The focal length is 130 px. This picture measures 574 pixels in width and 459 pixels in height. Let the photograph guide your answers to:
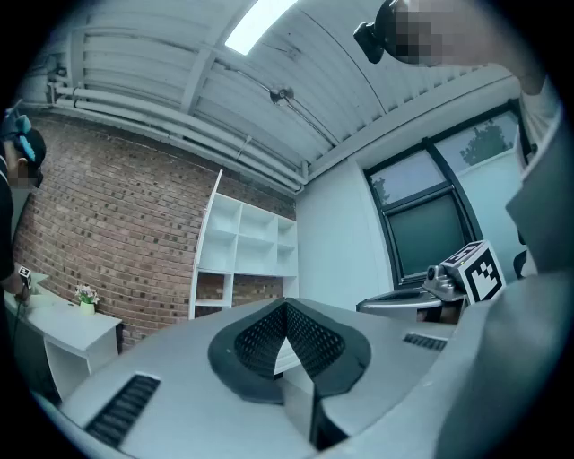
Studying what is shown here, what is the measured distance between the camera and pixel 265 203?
1872mm

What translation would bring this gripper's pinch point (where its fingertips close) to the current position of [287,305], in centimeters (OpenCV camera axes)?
(-0.8, 0.7, -1.1)

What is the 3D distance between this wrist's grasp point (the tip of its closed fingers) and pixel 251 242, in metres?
1.306

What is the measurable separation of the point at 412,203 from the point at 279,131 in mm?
1788

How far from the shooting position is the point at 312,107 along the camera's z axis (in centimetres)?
121.2

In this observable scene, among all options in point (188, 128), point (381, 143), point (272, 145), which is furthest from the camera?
point (272, 145)

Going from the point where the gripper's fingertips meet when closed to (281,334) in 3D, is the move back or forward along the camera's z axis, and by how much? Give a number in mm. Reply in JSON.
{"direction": "back", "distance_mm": 20}

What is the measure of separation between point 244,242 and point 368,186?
5.089ft

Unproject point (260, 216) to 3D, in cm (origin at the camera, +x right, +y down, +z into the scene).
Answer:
(-30.4, -14.0, 150.4)

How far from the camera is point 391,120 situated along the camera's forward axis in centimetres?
110.8

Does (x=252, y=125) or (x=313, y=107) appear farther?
(x=252, y=125)

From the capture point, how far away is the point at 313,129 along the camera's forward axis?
149.4cm

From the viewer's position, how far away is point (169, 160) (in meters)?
1.104

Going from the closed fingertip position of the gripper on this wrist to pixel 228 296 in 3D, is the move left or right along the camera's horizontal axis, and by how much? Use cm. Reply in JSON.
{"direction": "left", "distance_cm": 49.4}

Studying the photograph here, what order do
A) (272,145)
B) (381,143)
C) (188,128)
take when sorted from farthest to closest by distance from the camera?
(272,145)
(381,143)
(188,128)

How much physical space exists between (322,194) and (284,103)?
1230 millimetres

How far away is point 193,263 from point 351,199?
180.5 cm

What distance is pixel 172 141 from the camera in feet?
3.702

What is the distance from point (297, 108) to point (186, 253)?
190.4cm

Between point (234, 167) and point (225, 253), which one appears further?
point (234, 167)

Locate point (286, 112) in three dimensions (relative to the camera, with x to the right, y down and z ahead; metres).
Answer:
(-0.011, -1.356, 1.288)

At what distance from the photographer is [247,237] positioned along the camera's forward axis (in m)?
1.204

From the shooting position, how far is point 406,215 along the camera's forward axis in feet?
3.954

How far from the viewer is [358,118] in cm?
128.1

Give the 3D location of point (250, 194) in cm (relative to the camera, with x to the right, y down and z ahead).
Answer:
(-48.9, -45.2, 173.7)

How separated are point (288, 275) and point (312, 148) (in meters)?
1.742
